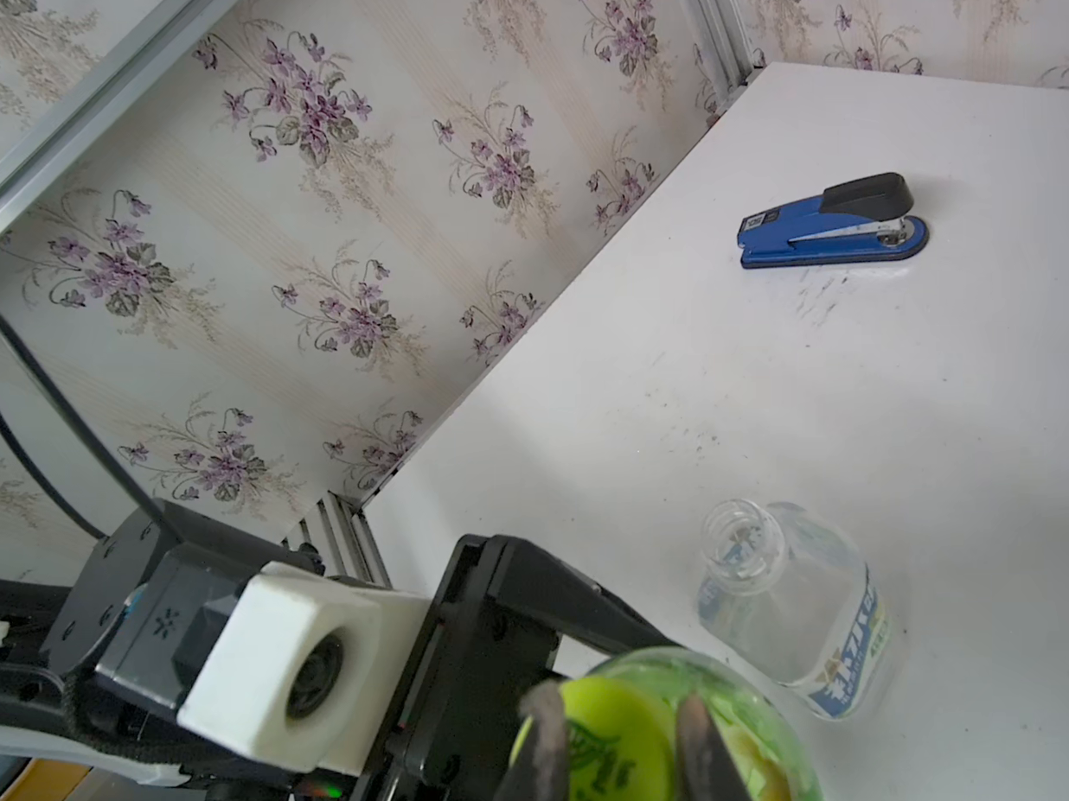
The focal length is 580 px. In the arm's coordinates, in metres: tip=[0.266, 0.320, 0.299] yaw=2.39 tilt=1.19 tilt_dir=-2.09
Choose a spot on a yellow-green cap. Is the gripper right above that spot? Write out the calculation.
Yellow-green cap: pixel (615, 788)
Where the gripper would land: (623, 733)
Offset right in the picture ~ -0.001 m
Offset up in the picture ~ -0.008 m
Picture right, in the arm's axes = (cos(yaw), sin(yaw)) = (cos(2.39), sin(2.39)) = (-0.731, 0.683)
Picture up, in the arm's axes = (-sin(yaw), cos(yaw)) = (-0.683, -0.731)
Move = offset right * picture right + offset up * picture up = -0.001 * (-0.731, 0.683) + (-0.008) * (-0.683, -0.731) = (0.006, 0.005) m
New position = tip + move = (0.266, 0.320) + (0.006, 0.005) = (0.272, 0.325) m
Length of the move = sqrt(0.006**2 + 0.005**2) = 0.008 m
Lined up (within 0.02 m)? 0.008 < 0.02, so yes
